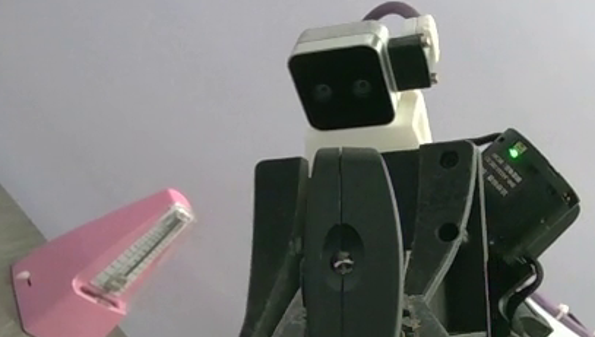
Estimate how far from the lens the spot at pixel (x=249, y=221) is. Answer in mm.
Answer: 869 millimeters
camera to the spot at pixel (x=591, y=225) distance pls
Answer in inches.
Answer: 32.5 inches
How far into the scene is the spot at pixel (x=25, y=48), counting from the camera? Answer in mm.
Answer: 899 millimeters
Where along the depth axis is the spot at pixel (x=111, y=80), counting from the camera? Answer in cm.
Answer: 88.8 centimeters
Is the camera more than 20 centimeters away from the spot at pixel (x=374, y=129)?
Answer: Yes
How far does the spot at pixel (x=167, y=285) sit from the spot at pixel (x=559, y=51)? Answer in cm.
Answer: 61.9 centimeters
